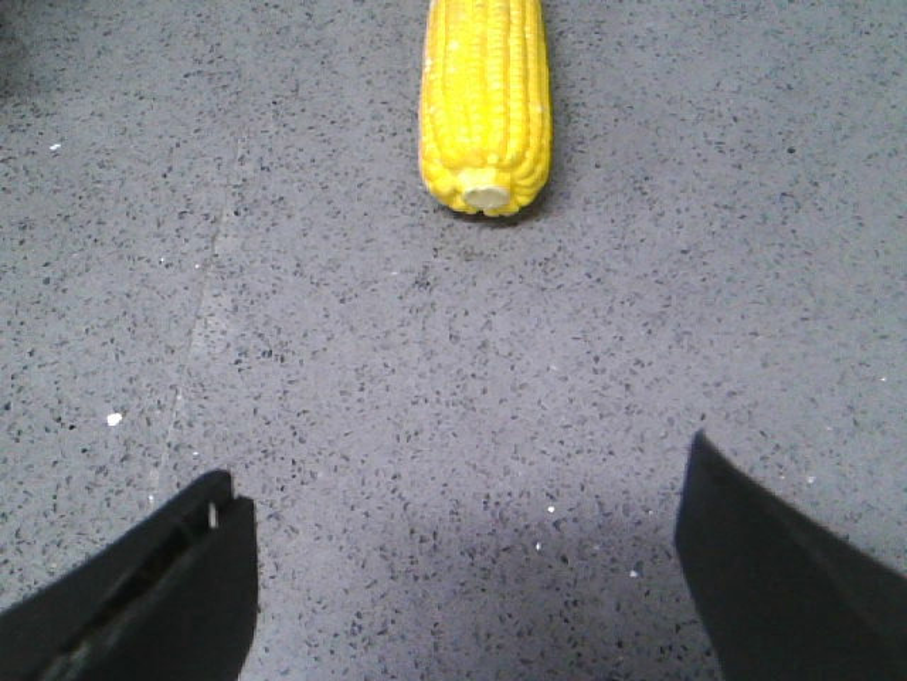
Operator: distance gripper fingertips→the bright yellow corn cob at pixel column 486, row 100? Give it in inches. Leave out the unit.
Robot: 7.2
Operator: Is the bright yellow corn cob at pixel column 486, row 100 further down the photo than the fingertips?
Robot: no
